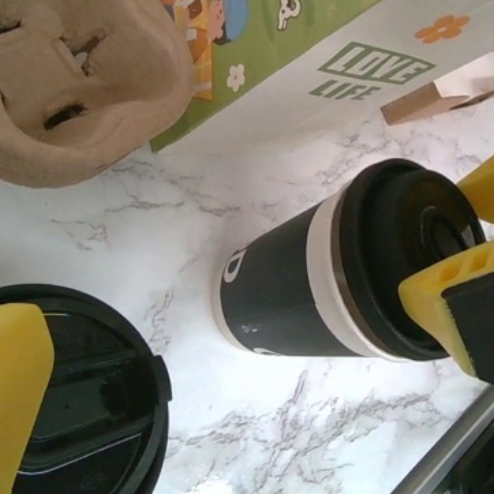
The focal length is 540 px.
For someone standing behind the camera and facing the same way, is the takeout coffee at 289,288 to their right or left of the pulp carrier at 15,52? Right
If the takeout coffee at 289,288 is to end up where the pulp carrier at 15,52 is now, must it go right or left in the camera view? Left
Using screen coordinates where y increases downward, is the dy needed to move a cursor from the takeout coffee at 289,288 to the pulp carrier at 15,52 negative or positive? Negative
